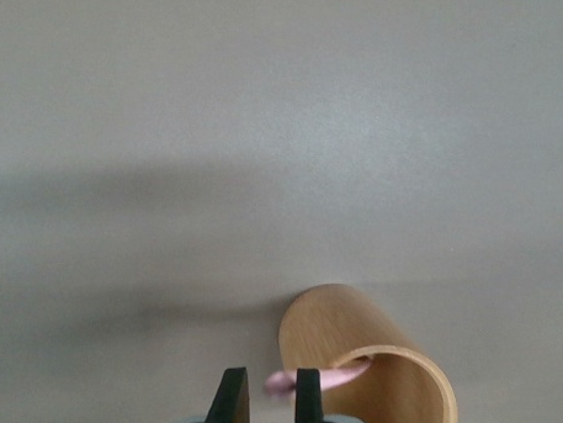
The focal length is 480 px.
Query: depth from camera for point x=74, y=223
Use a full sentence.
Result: The distance between the lens and point x=74, y=223 is 33.2cm.
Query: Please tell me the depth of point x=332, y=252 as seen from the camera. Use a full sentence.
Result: From the viewpoint of this photo, point x=332, y=252 is 34.7cm away.
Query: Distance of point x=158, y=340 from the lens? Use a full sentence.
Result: From the lens, point x=158, y=340 is about 34.3cm away.
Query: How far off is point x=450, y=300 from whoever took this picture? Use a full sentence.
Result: Point x=450, y=300 lies at roughly 35.6cm from the camera.
